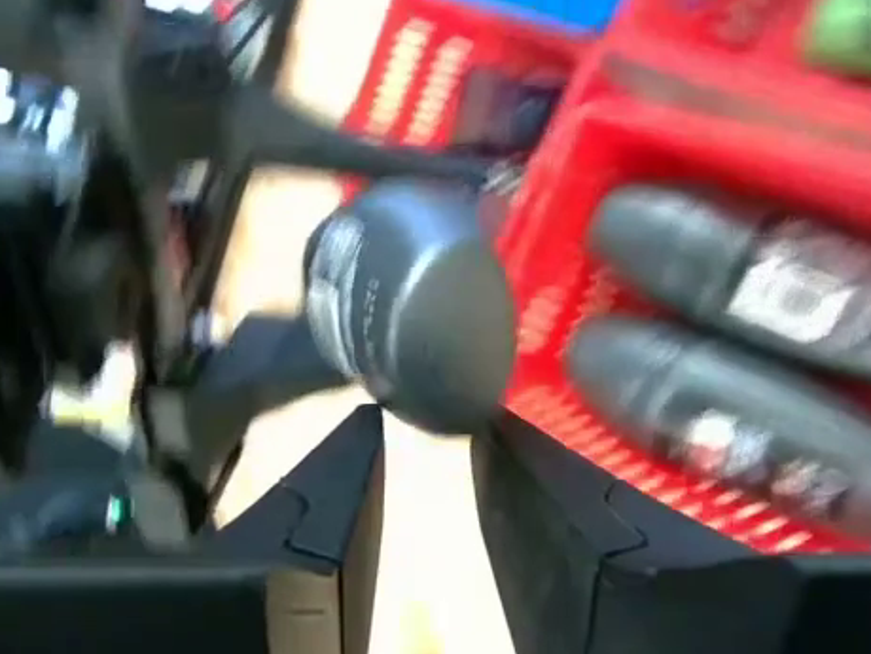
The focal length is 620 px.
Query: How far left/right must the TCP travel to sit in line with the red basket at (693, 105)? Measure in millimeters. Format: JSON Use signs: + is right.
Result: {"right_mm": 83}
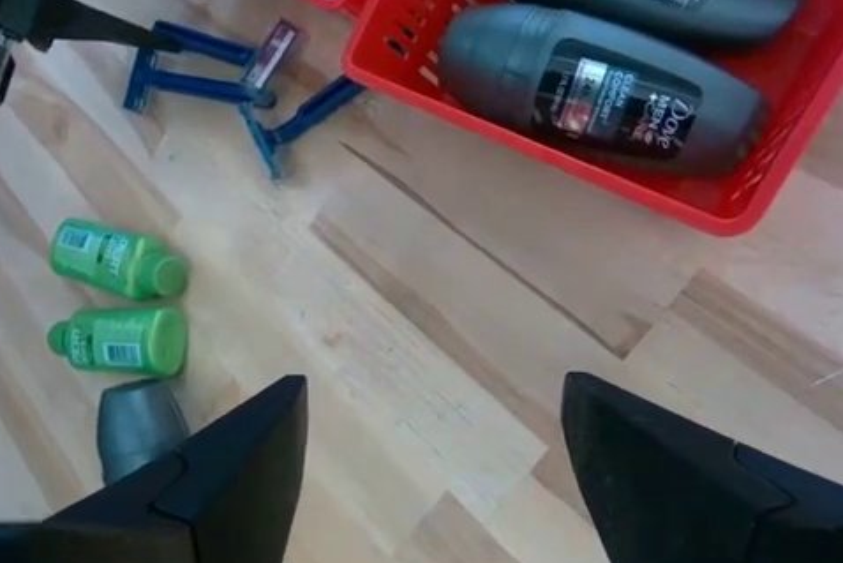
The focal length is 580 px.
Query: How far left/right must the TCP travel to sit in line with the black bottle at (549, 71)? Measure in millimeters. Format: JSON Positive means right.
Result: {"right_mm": 42}
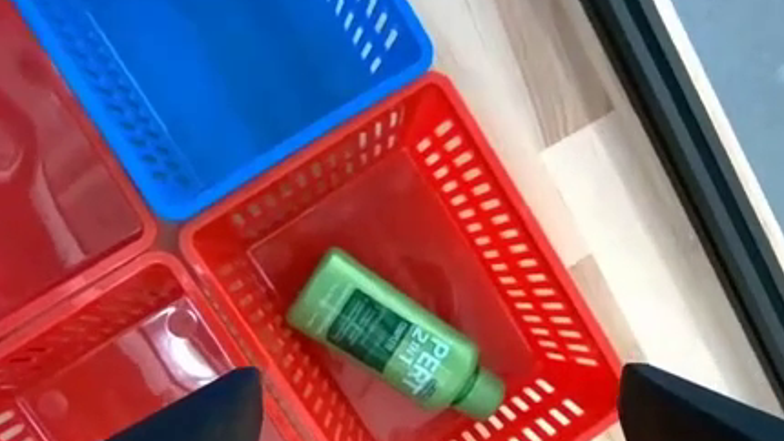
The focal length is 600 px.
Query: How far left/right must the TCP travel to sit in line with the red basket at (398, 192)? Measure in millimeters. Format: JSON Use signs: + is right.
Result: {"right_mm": -11}
